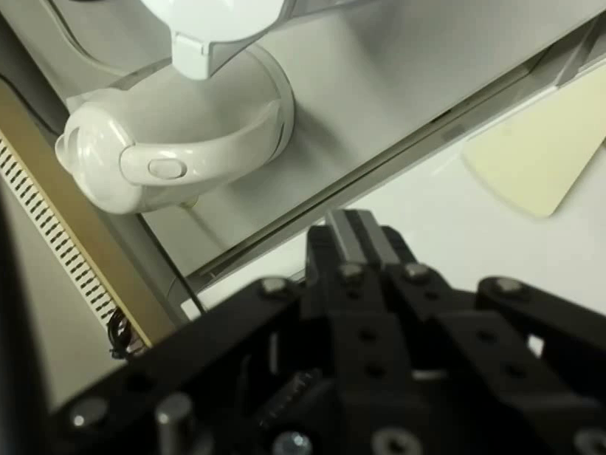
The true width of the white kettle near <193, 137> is 129 mm.
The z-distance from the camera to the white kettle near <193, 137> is 503 mm.
